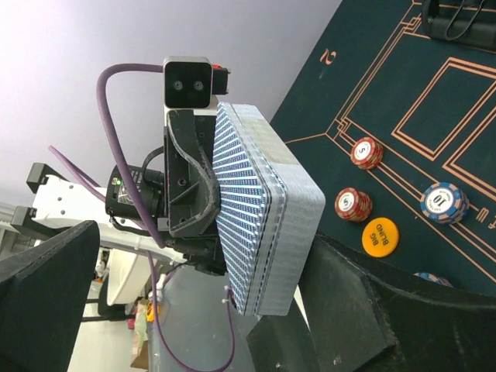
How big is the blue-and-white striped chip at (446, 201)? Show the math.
Physical size ~ 4.0 cm
Endpoints: (429, 219), (459, 189)
Size in pixels = sqrt((459 - 429)**2 + (219 - 189)**2) = 42 px
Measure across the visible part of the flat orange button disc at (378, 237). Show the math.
Physical size ~ 4.4 cm
Endpoints: (362, 237), (398, 237)
Size in pixels = 398 - 362 = 36 px
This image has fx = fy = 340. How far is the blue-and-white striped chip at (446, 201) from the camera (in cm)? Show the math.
Distance from the camera = focal length * physical size / size in pixels = 340 * 4.0 / 42 = 32.4 cm
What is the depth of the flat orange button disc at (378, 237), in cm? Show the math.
Distance from the camera = focal length * physical size / size in pixels = 340 * 4.4 / 36 = 41.6 cm
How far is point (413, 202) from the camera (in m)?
0.39
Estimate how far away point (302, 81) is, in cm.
69.0
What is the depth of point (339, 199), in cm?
46.0
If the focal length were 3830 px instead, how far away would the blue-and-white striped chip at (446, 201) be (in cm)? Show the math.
Distance from the camera = focal length * physical size / size in pixels = 3830 * 4.0 / 42 = 364.8 cm
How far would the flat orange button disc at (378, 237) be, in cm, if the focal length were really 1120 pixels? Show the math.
Distance from the camera = focal length * physical size / size in pixels = 1120 * 4.4 / 36 = 136.9 cm
